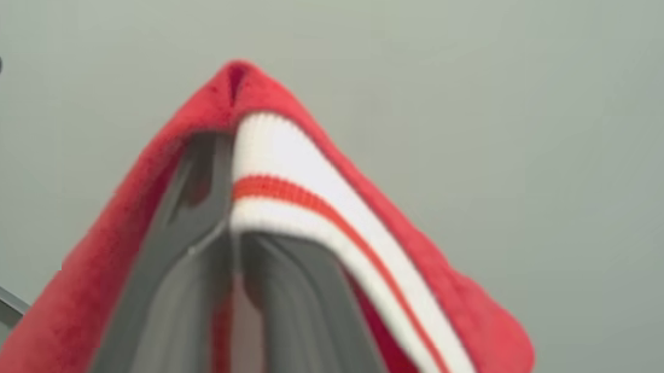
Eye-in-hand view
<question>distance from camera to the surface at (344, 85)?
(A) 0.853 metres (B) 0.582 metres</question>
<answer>(B)</answer>
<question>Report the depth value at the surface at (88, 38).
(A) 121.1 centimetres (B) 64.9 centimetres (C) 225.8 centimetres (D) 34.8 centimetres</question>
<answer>(B)</answer>
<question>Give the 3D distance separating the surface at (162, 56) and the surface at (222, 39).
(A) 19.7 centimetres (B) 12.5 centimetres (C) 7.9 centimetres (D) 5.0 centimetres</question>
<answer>(C)</answer>
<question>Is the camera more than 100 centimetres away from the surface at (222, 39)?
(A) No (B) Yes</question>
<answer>(A)</answer>
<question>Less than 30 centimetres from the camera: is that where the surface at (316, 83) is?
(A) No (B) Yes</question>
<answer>(A)</answer>
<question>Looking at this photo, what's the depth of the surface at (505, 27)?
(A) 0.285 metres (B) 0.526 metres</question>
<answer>(B)</answer>
